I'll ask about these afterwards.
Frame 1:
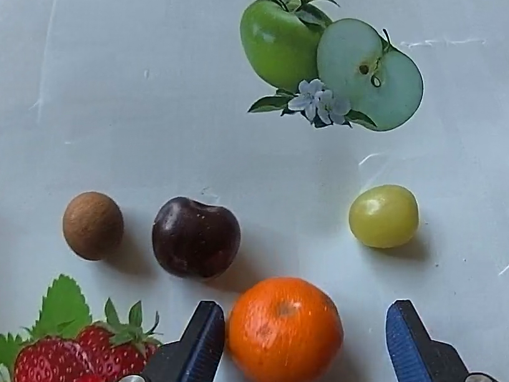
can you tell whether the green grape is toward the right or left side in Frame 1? right
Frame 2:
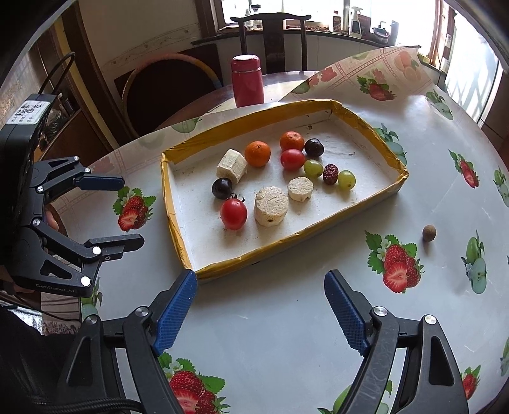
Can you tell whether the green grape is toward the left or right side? right
